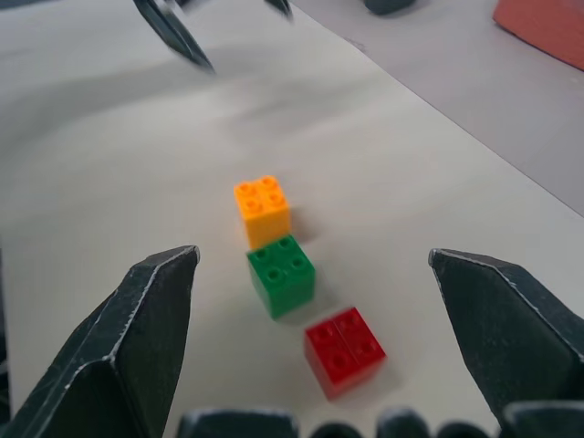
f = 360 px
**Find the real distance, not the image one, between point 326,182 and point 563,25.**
0.33 meters

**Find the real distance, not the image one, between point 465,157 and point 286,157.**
0.15 meters

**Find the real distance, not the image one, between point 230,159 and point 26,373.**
0.20 meters

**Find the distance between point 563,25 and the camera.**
0.39 meters

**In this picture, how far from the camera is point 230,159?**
0.30 meters

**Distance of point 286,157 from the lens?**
0.30 meters

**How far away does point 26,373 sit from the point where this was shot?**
0.20 meters

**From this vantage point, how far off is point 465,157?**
0.30 meters

